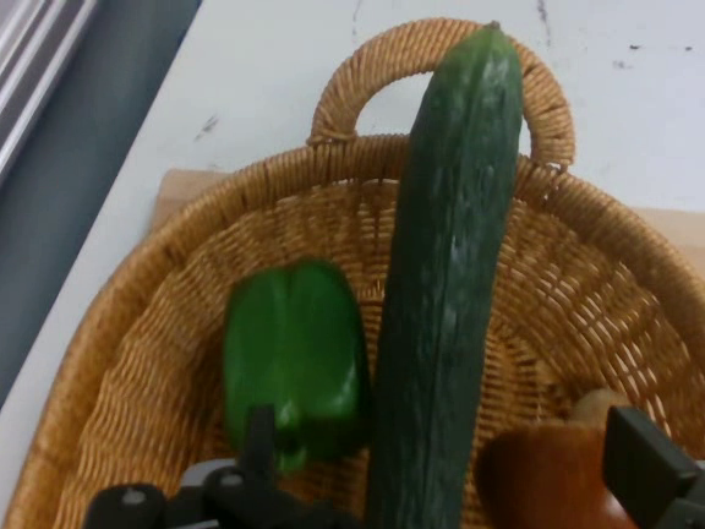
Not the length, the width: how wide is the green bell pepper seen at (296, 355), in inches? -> around 2.3 inches
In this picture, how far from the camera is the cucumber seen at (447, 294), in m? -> around 0.253 meters
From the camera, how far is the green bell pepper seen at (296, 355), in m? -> around 0.288 meters
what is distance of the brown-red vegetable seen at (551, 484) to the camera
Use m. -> around 0.263 meters
